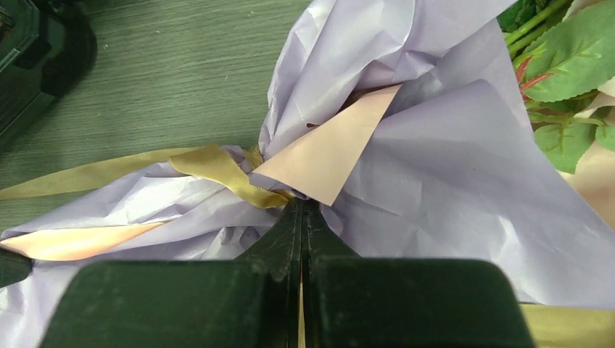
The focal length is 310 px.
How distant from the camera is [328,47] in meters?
0.121

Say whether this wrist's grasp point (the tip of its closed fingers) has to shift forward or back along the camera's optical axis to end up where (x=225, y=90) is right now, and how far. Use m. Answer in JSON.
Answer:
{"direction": "forward", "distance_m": 0.075}

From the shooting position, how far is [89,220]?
0.162 metres

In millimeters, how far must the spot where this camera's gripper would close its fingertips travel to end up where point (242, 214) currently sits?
29

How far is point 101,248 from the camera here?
0.534 feet

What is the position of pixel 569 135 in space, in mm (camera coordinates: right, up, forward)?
(152, 23, 181)

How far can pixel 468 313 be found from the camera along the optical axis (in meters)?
0.031

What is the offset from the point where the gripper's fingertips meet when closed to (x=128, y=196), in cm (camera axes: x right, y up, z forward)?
(-9.0, 0.6, 1.1)

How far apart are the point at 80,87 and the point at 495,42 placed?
281mm

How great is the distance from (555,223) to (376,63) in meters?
0.098

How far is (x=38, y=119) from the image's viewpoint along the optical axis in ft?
0.817

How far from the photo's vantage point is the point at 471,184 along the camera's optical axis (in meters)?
0.129

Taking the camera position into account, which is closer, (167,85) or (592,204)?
(592,204)

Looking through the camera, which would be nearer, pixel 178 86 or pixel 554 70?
pixel 554 70

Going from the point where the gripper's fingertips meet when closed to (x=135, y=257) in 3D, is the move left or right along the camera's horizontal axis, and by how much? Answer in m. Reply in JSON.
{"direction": "left", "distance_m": 0.091}

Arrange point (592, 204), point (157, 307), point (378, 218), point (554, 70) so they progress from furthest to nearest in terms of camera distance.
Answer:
point (592, 204) → point (554, 70) → point (378, 218) → point (157, 307)

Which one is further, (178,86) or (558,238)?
(178,86)

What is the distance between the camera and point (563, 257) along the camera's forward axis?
127 millimetres

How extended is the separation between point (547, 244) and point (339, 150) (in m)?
0.095

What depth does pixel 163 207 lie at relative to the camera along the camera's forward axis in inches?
6.15

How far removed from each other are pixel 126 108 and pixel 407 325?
263 mm

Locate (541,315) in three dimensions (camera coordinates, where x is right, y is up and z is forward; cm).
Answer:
(14.1, -8.5, 18.8)

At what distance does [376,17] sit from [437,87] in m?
0.043

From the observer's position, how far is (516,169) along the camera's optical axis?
124 millimetres

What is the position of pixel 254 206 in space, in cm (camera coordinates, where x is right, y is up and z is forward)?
(-2.5, -1.5, 14.7)

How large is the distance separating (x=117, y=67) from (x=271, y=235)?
8.58 inches

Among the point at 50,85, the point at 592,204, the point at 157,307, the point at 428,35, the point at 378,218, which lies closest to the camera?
the point at 157,307
